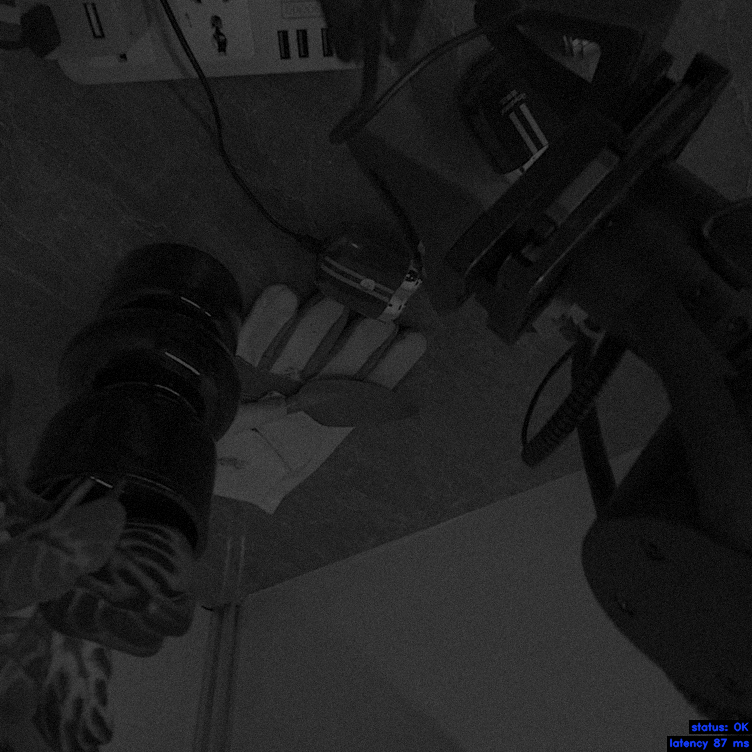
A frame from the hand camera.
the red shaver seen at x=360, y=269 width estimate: 2.6 in
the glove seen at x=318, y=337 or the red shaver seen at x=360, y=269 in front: the red shaver
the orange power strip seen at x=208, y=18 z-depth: 10.5 in
